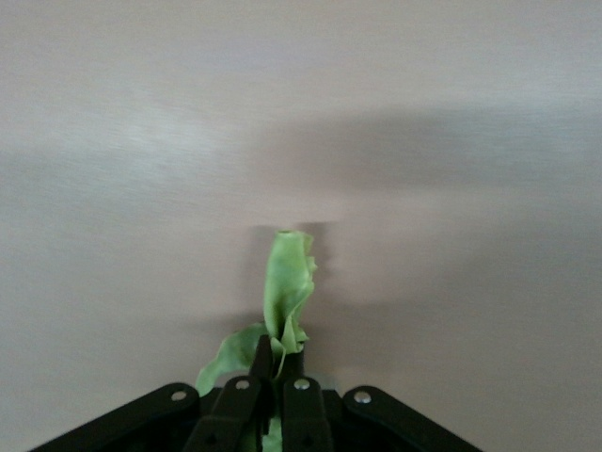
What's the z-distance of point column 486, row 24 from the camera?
Approximately 0.141 m.

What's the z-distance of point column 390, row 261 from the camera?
Approximately 0.162 m.

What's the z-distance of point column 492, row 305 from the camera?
Approximately 0.165 m.

